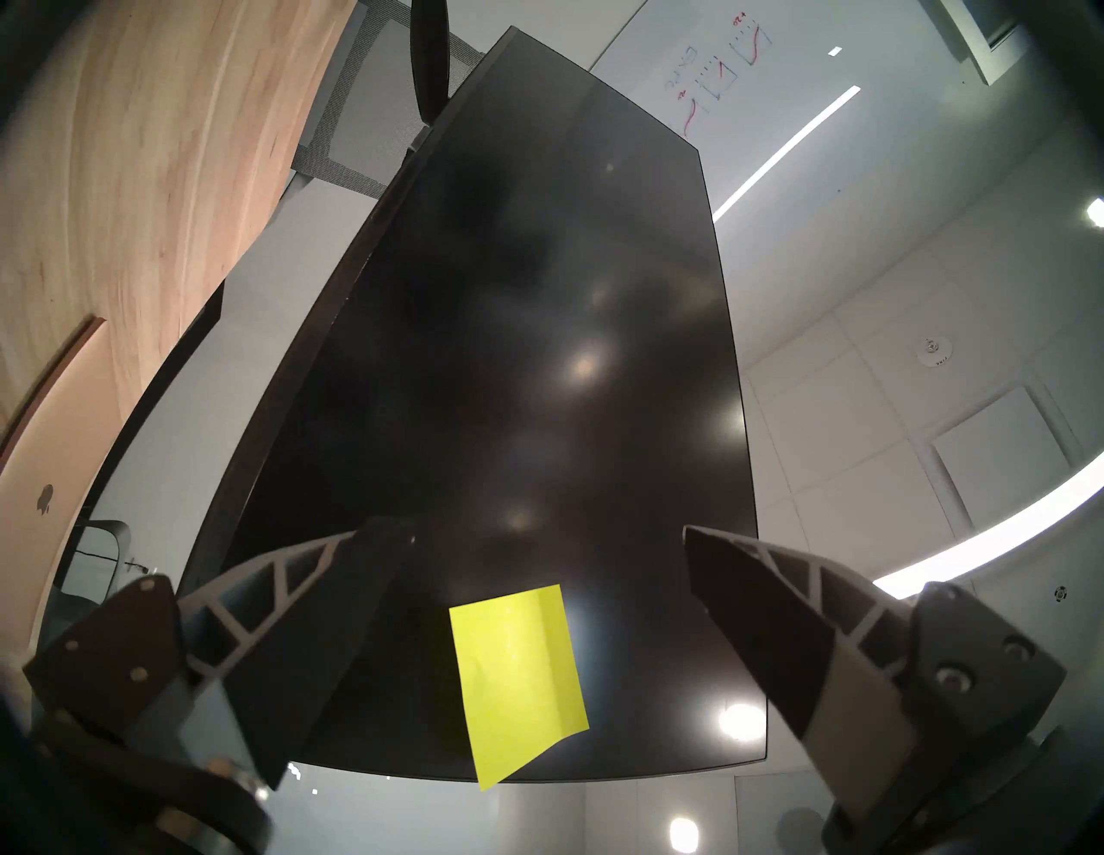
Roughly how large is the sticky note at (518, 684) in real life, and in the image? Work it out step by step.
Physical size ~ 7.7 cm
Endpoints: (501, 597), (534, 758)
Size in pixels = sqrt((534 - 501)**2 + (758 - 597)**2) = 164 px
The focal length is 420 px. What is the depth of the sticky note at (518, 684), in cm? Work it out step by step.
Distance from the camera = focal length * physical size / size in pixels = 420 * 7.7 / 164 = 19.7 cm
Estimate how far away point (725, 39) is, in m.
1.32
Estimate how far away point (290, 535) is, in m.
0.17
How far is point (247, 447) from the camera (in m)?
0.18
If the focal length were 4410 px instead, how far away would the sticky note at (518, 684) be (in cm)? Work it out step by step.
Distance from the camera = focal length * physical size / size in pixels = 4410 * 7.7 / 164 = 207.1 cm
